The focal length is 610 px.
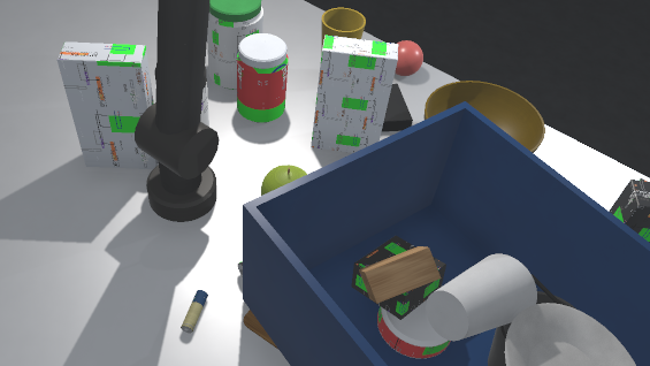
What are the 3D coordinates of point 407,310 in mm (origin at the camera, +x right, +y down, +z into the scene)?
(87, 134, 654)

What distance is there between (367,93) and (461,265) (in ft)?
0.822

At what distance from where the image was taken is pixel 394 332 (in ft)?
2.173

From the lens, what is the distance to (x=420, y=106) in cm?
98.7

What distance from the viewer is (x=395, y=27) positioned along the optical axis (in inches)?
109.05

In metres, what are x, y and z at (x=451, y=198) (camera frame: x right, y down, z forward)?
(0.160, 0.020, 0.800)

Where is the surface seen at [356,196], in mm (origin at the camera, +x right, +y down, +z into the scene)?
(35, 15, 695)

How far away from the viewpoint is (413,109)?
0.980 metres

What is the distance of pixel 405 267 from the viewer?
0.621m

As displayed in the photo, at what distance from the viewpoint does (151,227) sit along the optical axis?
770 mm

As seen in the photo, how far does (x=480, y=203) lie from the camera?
0.759 metres

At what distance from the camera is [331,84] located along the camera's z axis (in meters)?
0.814

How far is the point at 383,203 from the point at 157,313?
298mm

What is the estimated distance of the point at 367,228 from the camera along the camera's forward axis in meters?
0.768
